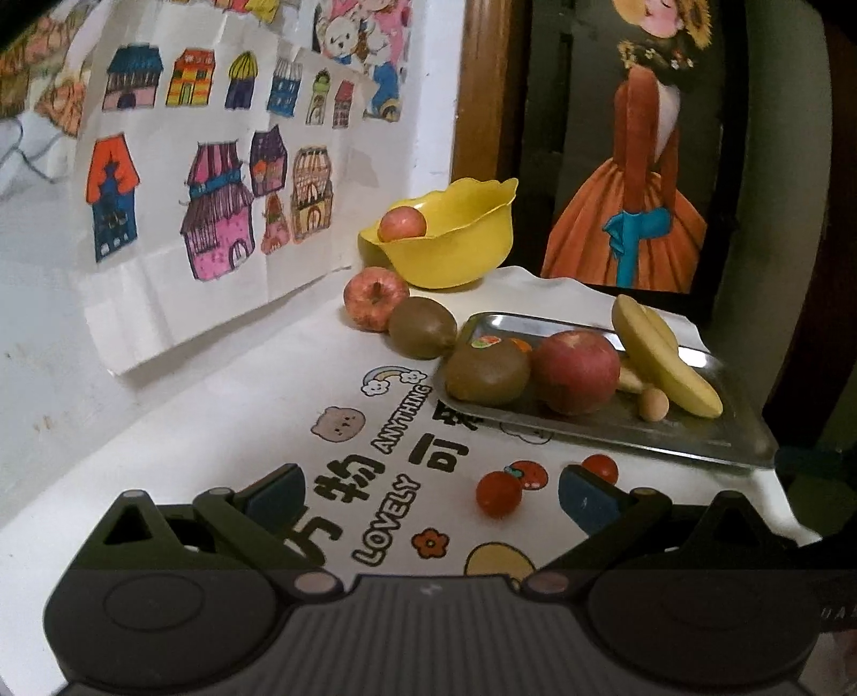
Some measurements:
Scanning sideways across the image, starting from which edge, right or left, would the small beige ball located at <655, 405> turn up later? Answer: Left
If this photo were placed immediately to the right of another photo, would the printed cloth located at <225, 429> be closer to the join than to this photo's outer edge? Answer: Yes
